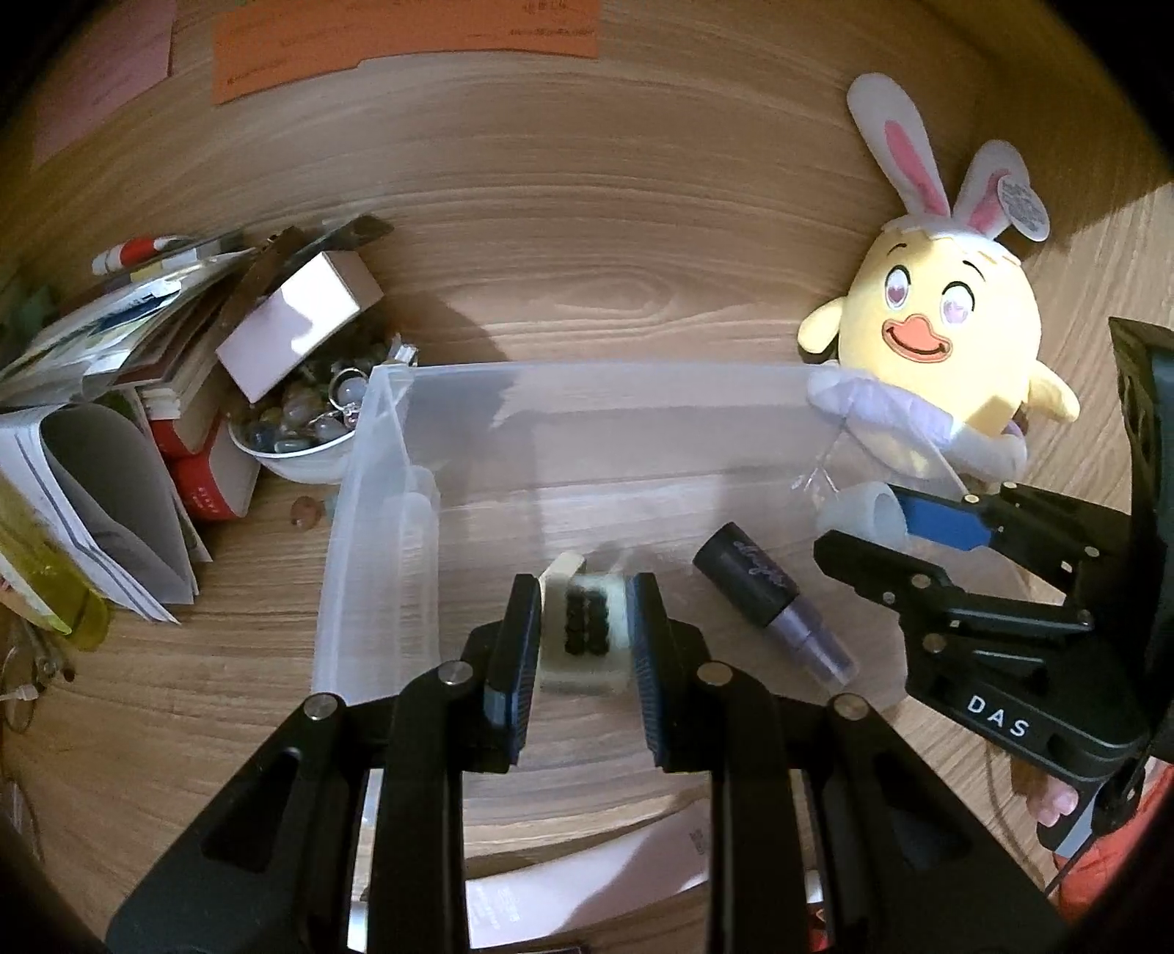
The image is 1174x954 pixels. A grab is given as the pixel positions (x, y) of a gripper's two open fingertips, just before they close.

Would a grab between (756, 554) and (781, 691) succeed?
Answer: No

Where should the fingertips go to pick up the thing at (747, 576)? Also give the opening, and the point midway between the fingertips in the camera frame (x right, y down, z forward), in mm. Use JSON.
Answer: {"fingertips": [[769, 697], [817, 597]], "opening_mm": 59, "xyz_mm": [94, 76, 175]}

